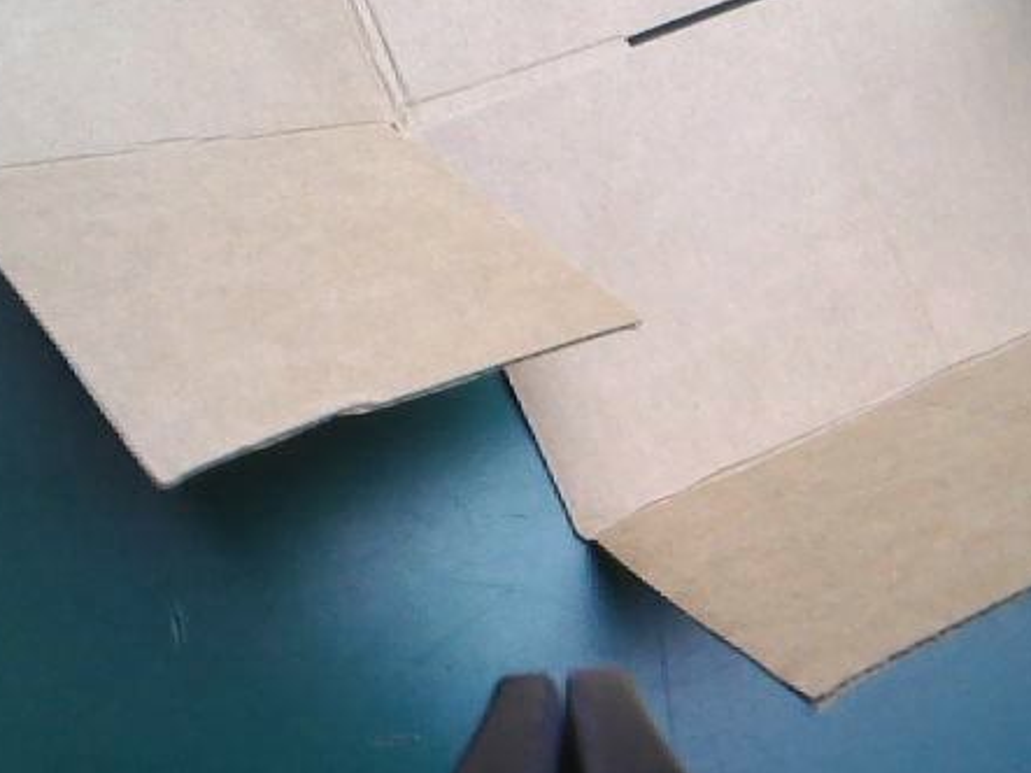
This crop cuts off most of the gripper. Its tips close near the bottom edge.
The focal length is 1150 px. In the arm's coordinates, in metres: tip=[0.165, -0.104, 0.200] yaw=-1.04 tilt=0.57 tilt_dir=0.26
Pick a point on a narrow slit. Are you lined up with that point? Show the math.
Narrow slit: at (666, 29)
Where the gripper would land: (459, 715)
Error right in the picture ≈ 0.054 m
Error up in the picture ≈ 0.163 m
Picture right, in the arm's axes = (cos(yaw), sin(yaw)) = (cos(-1.04), sin(-1.04)) = (0.506, -0.862)
Picture up, in the arm's axes = (-sin(yaw), cos(yaw)) = (0.862, 0.506)
Move = error right · picture right + error up · picture up = 0.054 · (0.506, -0.862) + 0.163 · (0.862, 0.506) = (0.168, 0.036) m
Goal = tip + move = (0.165, -0.104) + (0.168, 0.036) = (0.333, -0.068) m
Distance to move = √(0.168² + 0.036²) = 0.172 m
Lined up (within 0.02 m)? 0.172 ≥ 0.02, so no
